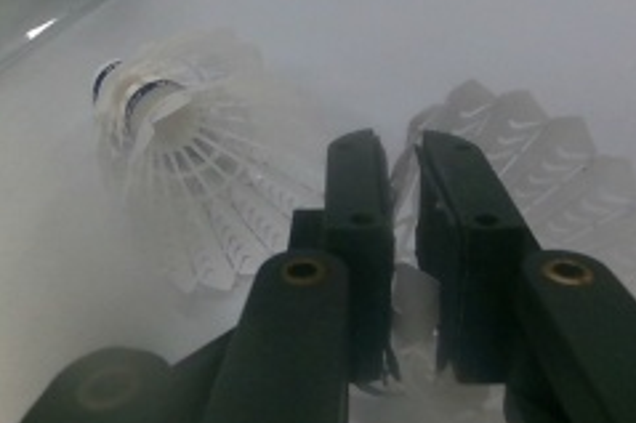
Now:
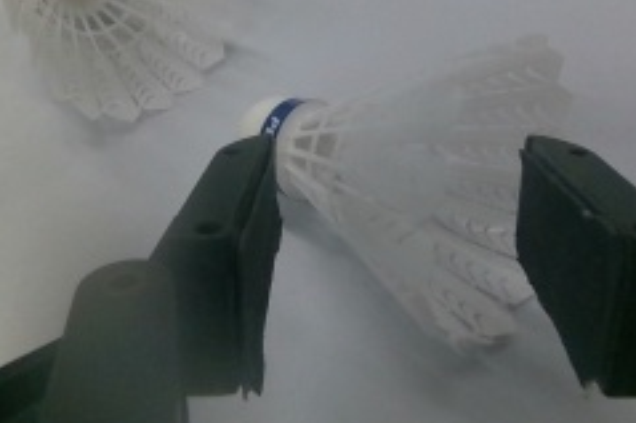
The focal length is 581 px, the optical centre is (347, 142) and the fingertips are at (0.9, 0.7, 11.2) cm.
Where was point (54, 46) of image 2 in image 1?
[145, 198]
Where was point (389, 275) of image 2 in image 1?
out of view
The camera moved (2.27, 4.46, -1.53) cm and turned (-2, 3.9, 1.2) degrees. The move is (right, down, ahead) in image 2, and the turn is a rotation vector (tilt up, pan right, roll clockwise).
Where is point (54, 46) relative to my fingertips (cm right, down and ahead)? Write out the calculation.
Match in image 1: (145, 198)
Lens distortion: small
Corrected for the turn = (145, 198) rotated by (2, -3.9, -1.2) degrees = (101, 184)
Disparity in y = 184 - 46 = 138 px
Pixels from centre = 184 - 142 = 42 px
Depth = (focal length * move down - pixels from centre * move ahead) / disparity = (581 * 4.46 - 42 * (-1.53)) / 138 = (2591.26 - (-64.26)) / 138 = 2655.52 / 138 = 19.2 cm
Right of the camera = (x - centre x) * depth / focal length = (54 - 347) * 19.2 / 581 = -9.7 cm
Down from the camera = (y - centre y) * depth / focal length = (46 - 142) * 19.2 / 581 = -3.2 cm
Offset = (right, down, depth) - fingertips = (-9.7, -3.2, 19.2) - (0.9, 0.7, 11.2) = (-10.6, -3.9, 8.0) cm
If I closed now, would that point be between the fingertips? no
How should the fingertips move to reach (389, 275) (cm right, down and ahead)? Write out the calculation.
Match in image 1: out of view, so can't triangulate
Depth ~ 11.6 cm
Right of the camera = (x - centre x) * depth / focal length = (389 - 347) * 11.6 / 581 = 0.8 cm
Down from the camera = (y - centre y) * depth / focal length = (275 - 142) * 11.6 / 581 = 2.7 cm
Offset = (right, down, depth) - fingertips = (0.8, 2.7, 11.6) - (0.9, 0.7, 11.2) = (-0.1, 2.0, 0.4) cm
If I closed now, would that point be between the fingertips? no
